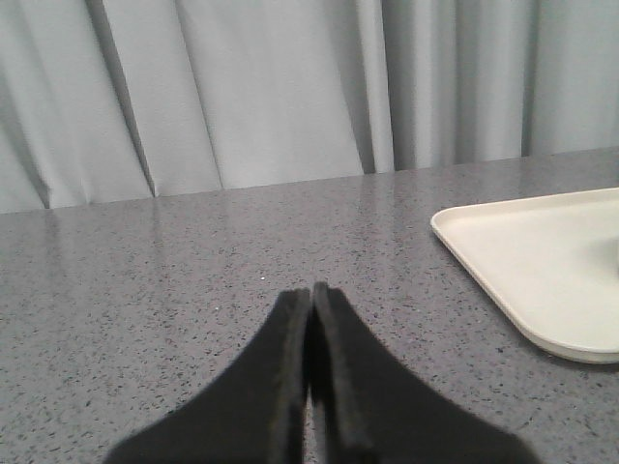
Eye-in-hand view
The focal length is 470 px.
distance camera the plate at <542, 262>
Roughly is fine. 0.35 m.
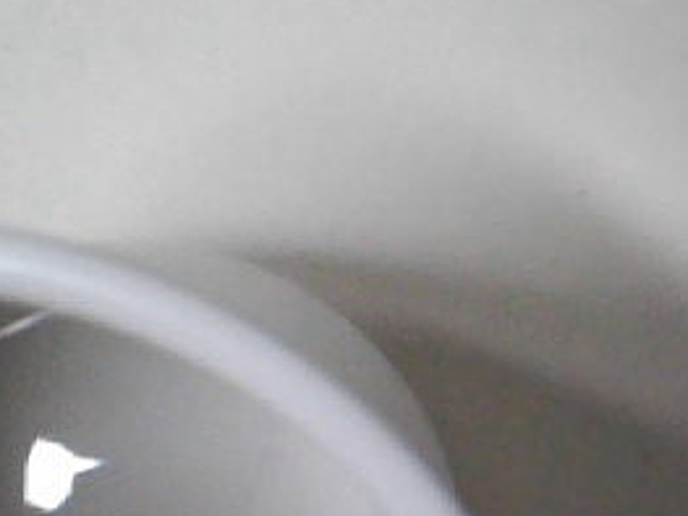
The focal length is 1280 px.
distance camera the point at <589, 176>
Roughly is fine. 0.18 m.
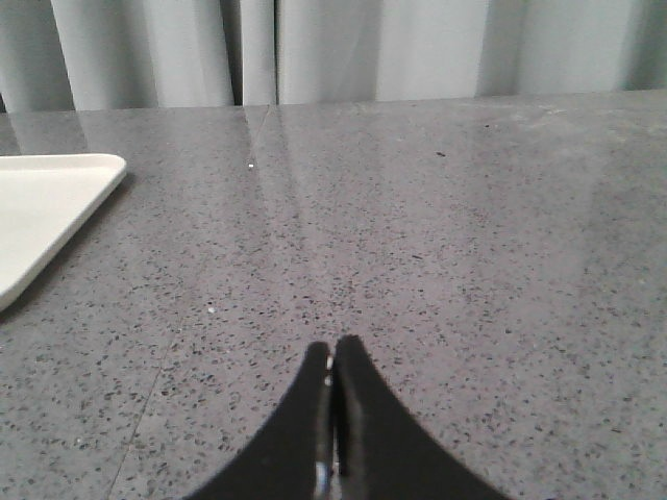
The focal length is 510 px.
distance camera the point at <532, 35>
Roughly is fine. 0.62 m.
